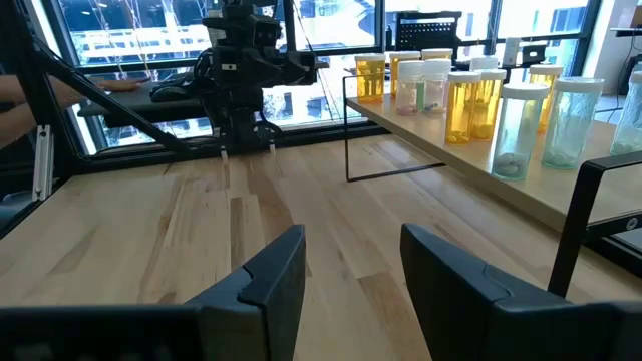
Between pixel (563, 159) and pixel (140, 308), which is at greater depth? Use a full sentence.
When pixel (563, 159) and pixel (140, 308) are compared by camera distance, the farther is pixel (563, 159).
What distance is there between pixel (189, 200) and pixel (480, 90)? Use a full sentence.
The distance separating pixel (189, 200) and pixel (480, 90) is roughly 46.1 cm.
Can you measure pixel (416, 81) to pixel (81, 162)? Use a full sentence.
Taking depth into account, pixel (416, 81) and pixel (81, 162) are 67.0 cm apart.
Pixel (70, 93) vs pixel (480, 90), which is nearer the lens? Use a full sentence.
Between pixel (480, 90) and pixel (70, 93), the nearer to the camera turns out to be pixel (480, 90).
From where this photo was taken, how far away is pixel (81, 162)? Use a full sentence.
Pixel (81, 162) lies at roughly 65.4 cm from the camera.
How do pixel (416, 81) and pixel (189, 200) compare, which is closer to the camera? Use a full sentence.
Depth-wise, of pixel (416, 81) and pixel (189, 200), the nearer is pixel (416, 81).
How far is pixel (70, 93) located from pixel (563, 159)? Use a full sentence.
A string stretched from pixel (70, 93) to pixel (563, 159) would measure 79.8 cm.
